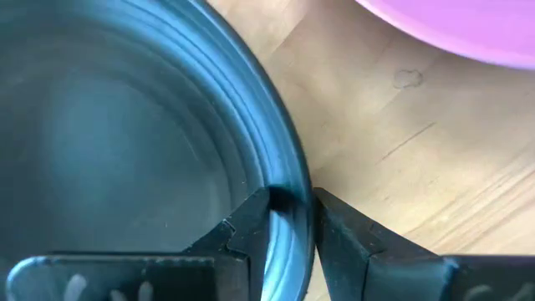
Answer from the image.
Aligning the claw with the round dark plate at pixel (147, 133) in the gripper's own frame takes 5.9 centimeters to the left and 2.6 centimeters up.
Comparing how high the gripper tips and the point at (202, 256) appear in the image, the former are higher.
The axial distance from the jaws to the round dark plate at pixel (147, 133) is 0.7 centimeters.
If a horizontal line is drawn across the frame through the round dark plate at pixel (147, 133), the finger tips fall below it.
